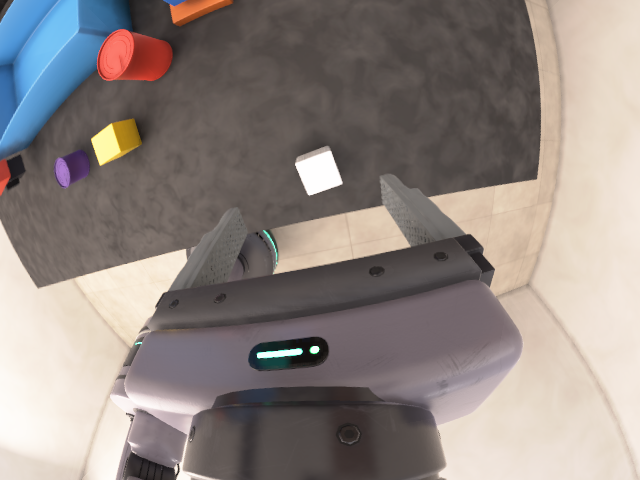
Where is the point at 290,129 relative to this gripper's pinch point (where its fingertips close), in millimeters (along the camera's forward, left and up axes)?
(140, 35, 132)

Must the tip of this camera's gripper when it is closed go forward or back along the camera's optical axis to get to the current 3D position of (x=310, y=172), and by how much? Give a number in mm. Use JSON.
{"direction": "forward", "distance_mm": 130}

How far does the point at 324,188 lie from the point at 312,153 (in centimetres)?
5.3

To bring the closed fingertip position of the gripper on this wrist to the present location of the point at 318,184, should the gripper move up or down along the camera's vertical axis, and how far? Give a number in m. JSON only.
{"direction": "up", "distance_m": 0.048}

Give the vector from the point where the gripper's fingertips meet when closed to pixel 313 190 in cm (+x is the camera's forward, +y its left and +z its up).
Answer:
(14.4, 0.2, 4.1)

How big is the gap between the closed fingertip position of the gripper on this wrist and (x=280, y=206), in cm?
21.2

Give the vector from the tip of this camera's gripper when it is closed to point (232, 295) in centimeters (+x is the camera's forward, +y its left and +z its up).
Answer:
(-11.0, 2.1, -4.5)

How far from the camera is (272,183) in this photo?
365 mm

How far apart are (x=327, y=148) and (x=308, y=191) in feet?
0.21

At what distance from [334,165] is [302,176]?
45mm

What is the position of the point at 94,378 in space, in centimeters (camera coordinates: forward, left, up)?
(127.3, 208.8, -128.3)

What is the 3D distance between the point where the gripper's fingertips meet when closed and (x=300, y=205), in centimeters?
20.6

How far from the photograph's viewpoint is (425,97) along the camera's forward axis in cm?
29.8

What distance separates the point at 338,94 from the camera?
29.9cm

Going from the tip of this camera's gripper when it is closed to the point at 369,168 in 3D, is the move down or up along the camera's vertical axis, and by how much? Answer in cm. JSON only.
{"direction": "up", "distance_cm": 8.3}

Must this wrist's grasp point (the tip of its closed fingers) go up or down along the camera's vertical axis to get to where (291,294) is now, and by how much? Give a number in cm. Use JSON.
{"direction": "down", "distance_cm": 4.3}

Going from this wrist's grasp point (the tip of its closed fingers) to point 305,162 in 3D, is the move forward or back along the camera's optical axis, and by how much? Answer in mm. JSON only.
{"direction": "forward", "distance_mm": 123}

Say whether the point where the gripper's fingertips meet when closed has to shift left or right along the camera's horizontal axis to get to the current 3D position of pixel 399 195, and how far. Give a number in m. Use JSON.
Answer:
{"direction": "right", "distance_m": 0.054}

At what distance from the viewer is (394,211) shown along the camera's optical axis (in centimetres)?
15.2

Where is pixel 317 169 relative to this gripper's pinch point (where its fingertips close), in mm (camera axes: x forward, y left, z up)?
(129, -4, 66)
